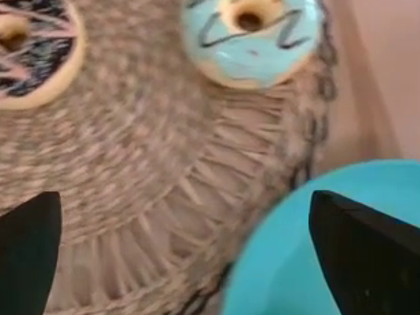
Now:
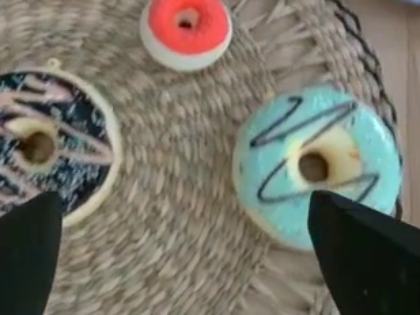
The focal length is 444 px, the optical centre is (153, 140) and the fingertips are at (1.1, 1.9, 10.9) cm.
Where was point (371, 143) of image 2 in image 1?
out of view
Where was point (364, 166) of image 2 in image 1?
[286, 6]
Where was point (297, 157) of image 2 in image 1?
[231, 12]
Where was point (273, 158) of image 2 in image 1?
[208, 11]
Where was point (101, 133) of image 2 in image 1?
[62, 14]
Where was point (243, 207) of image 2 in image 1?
[195, 65]
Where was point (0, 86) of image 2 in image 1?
out of view
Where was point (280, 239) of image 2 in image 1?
[232, 85]
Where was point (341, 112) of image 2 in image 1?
out of view
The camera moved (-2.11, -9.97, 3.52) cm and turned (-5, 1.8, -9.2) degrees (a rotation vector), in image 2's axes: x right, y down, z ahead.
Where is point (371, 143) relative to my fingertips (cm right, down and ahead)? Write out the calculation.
Same point in image 1: out of view, so can't triangulate
Estimated depth ≈ 21.7 cm
Right of the camera = (x - centre x) · depth / focal length = (371 - 153) · 21.7 / 444 = 10.7 cm
Down from the camera = (y - centre y) · depth / focal length = (143 - 140) · 21.7 / 444 = 0.1 cm
From the fingertips = (right, down, depth) - fingertips = (10.7, 0.1, 21.7) - (1.1, 1.9, 10.9) = (9.6, -1.8, 10.8) cm
Between the fingers? no
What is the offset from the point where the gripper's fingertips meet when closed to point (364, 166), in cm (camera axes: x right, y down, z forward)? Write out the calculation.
Same point in image 1: (286, 6)
Lens distortion: small
With the camera's turn undone = (286, 6) rotated by (5, -1.8, 9.2) degrees = (298, -13)
Parallax in y = -13 - 166 = -179 px
Pixels from centre = -13 - 140 = -153 px
Depth = (focal length · move down - pixels from centre · move ahead) / parallax = (444 · (-9.97) - (-153) · 3.52) / (-179) = (-4426.68 - (-538.56)) / (-179) = -3888.12 / (-179) = 21.7 cm
Right of the camera = (x - centre x) · depth / focal length = (364 - 153) · 21.7 / 444 = 10.3 cm
Down from the camera = (y - centre y) · depth / focal length = (166 - 140) · 21.7 / 444 = 1.3 cm
From the fingertips = (right, down, depth) - fingertips = (10.3, 1.3, 21.7) - (1.1, 1.9, 10.9) = (9.2, -0.6, 10.8) cm
Between the fingers? no
